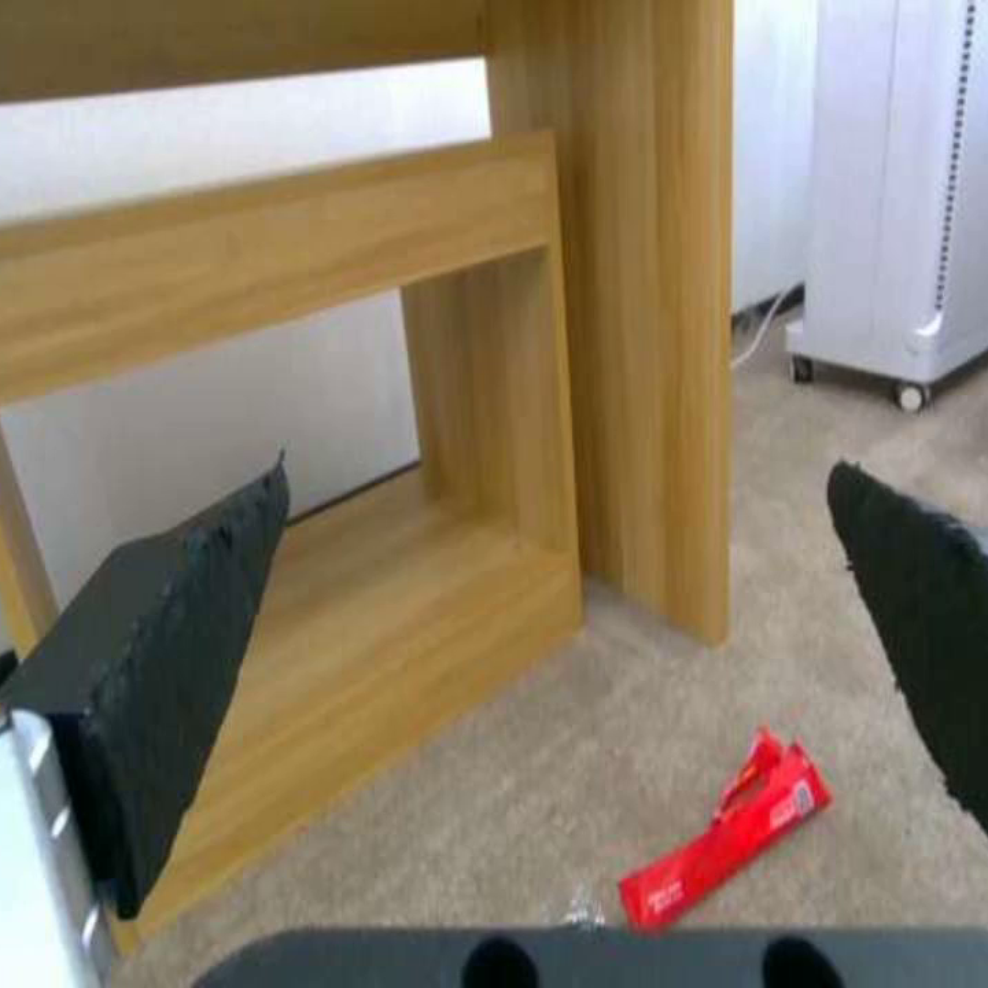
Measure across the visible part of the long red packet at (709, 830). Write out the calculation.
Actual span ~ 21.0 cm
Endpoints: (622, 896), (807, 757)
Span in the image = sqrt((807 - 622)**2 + (896 - 757)**2) = 231 px
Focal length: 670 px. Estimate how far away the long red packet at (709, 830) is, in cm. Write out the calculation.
Distance = focal length * actual span / span in the image = 670 * 21.0 / 231 = 60.9 cm
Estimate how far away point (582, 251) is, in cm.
82.6
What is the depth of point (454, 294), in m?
0.907
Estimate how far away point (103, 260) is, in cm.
49.9
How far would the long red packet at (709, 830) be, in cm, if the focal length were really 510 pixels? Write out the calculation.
Distance = focal length * actual span / span in the image = 510 * 21.0 / 231 = 46.4 cm
